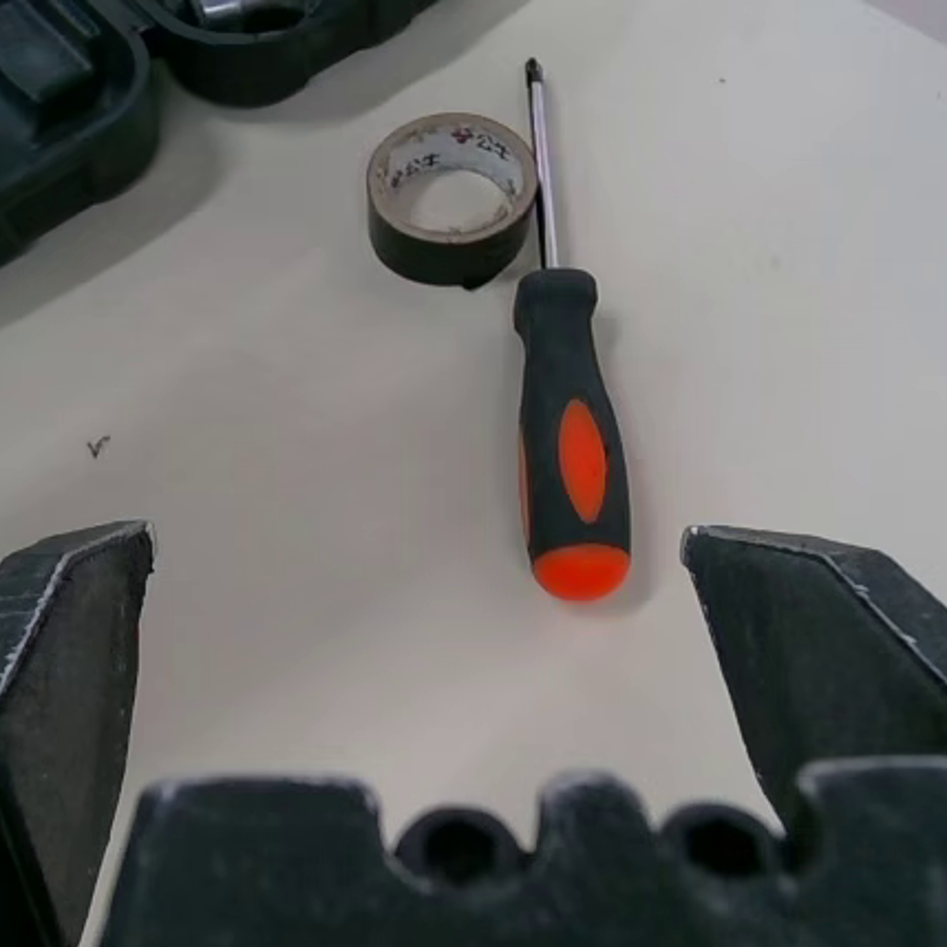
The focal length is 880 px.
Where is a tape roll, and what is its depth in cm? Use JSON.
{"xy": [442, 142], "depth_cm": 26.6}
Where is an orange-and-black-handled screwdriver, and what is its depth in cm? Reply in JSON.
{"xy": [575, 458], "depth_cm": 21.1}
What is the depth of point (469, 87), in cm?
28.0
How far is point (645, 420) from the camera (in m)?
0.228
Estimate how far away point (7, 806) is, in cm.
6.0
